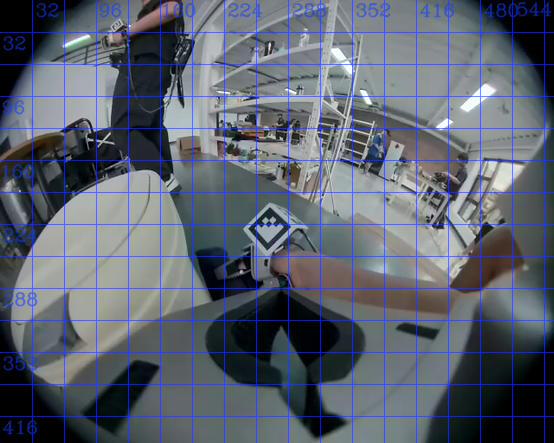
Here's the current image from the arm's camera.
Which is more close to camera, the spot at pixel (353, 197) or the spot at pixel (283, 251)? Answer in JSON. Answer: {"answer": "spot at pixel (283, 251)"}
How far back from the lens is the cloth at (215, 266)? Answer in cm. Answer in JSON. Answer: {"answer_cm": 24.7}
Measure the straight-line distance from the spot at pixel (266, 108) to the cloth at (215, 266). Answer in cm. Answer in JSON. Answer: {"answer_cm": 180.4}
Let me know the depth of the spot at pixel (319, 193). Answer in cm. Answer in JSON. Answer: {"answer_cm": 149.3}
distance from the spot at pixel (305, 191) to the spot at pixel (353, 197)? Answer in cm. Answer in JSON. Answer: {"answer_cm": 145.5}
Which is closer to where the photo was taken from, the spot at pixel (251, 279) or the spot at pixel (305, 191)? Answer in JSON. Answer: {"answer": "spot at pixel (251, 279)"}
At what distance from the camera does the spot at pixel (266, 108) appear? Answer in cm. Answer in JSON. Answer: {"answer_cm": 127.7}
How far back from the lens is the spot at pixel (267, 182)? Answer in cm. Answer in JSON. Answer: {"answer_cm": 112.5}
